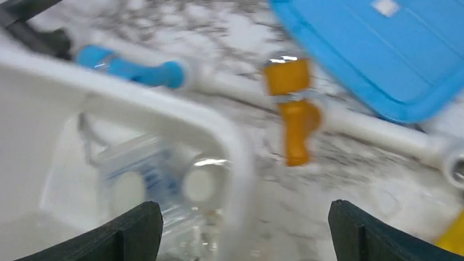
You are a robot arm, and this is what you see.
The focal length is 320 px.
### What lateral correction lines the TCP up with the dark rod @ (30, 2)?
Left by 0.240 meters

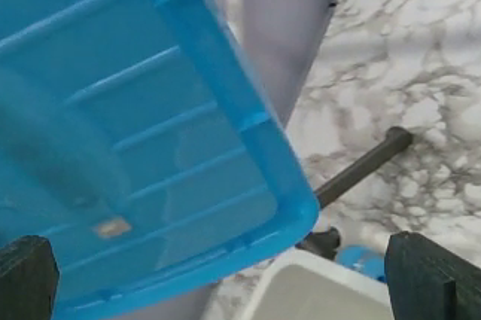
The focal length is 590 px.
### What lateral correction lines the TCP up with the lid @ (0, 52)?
Left by 0.096 meters

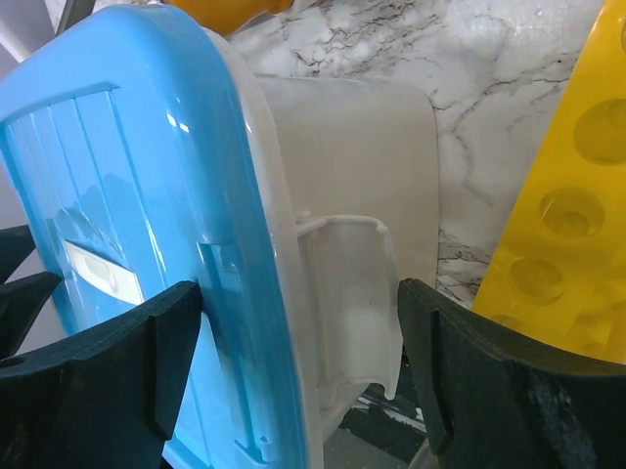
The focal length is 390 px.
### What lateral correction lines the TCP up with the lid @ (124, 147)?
Left by 0.064 meters

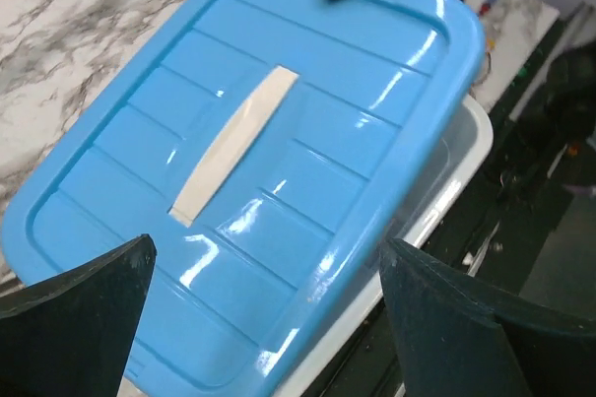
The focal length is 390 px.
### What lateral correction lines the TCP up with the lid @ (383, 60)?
Right by 0.077 meters

